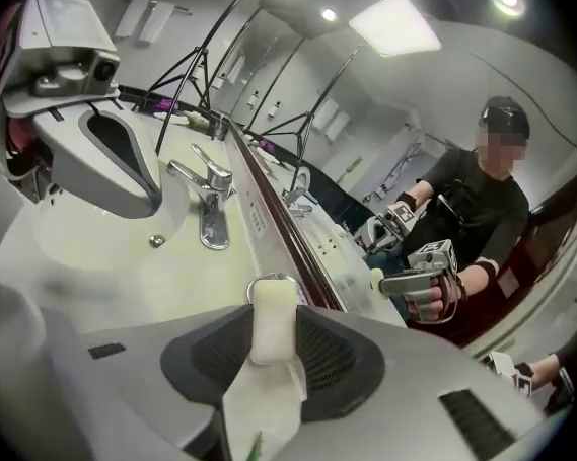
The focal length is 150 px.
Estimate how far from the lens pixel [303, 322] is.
9.8 centimetres
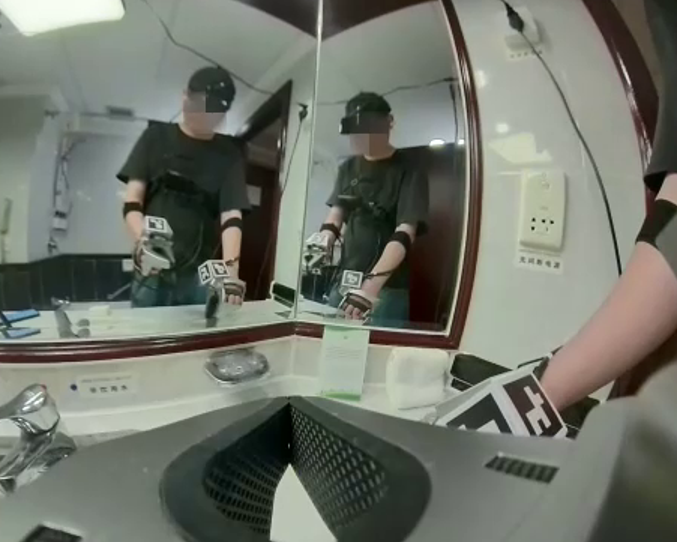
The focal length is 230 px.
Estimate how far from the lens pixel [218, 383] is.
28.6 centimetres
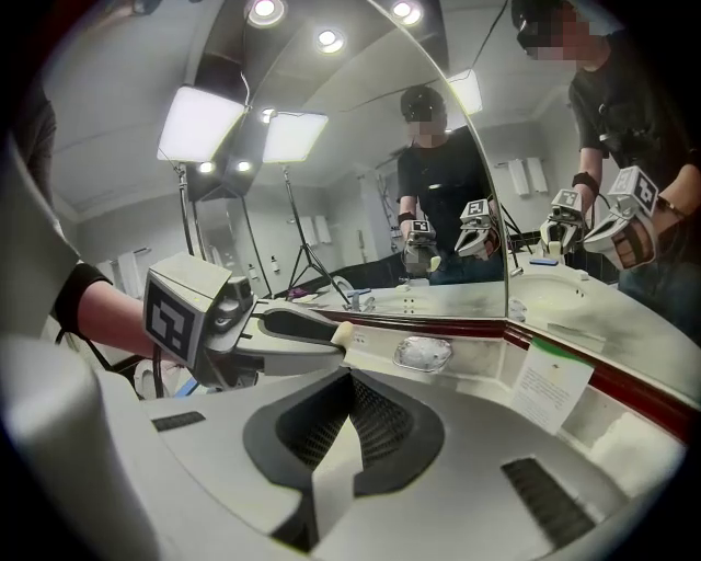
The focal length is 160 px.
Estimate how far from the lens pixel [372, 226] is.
203.9 centimetres
